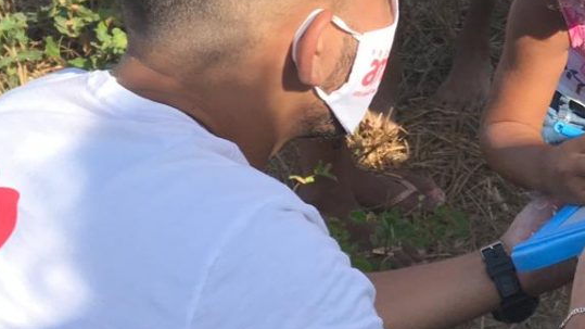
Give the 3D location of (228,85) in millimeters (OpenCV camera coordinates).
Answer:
(-88, -109, 1615)

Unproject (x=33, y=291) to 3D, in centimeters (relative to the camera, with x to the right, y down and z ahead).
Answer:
(-31, 15, 141)

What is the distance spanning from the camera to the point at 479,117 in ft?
12.0

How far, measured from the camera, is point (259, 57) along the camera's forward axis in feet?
5.28

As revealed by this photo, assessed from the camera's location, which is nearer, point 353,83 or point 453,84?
point 353,83

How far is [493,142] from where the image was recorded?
2.27m

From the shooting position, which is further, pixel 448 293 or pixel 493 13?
pixel 493 13

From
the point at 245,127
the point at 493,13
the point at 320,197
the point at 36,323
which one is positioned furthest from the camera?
the point at 493,13

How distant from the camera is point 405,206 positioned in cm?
332

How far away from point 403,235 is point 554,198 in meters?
0.93

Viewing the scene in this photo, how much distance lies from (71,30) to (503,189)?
1323 mm

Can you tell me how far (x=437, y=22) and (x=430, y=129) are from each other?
20.4 inches

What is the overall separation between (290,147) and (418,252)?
614mm

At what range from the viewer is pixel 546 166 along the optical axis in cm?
208

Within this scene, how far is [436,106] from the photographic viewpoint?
3.70 meters

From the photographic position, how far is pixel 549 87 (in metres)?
2.28

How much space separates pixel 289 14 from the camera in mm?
1600

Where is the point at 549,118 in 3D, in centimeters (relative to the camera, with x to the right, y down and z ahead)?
(56, -10, 250)

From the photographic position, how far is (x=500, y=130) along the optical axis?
2278mm

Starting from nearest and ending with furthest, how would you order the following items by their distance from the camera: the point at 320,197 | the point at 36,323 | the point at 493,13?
the point at 36,323 → the point at 320,197 → the point at 493,13

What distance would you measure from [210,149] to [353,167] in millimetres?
1862

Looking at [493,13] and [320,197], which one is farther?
[493,13]

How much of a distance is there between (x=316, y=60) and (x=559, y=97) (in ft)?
3.45
